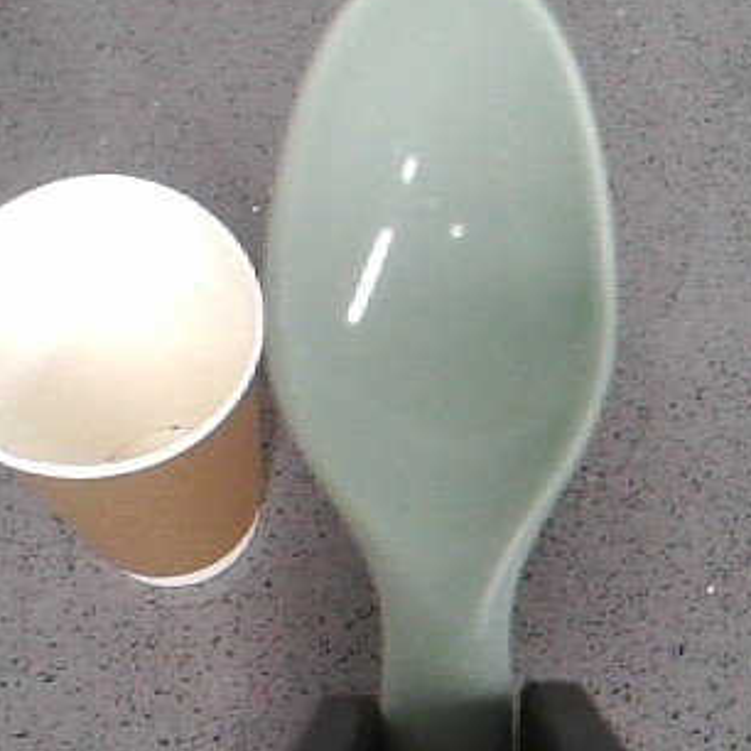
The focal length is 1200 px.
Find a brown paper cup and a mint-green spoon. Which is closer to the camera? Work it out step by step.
Brown paper cup: at (89, 322), depth: about 36.6 cm
Mint-green spoon: at (438, 236), depth: about 12.5 cm
Depths: 12.5 < 36.6
Closer: mint-green spoon
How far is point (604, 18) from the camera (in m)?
0.537
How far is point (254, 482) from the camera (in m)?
0.381
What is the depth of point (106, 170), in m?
0.492
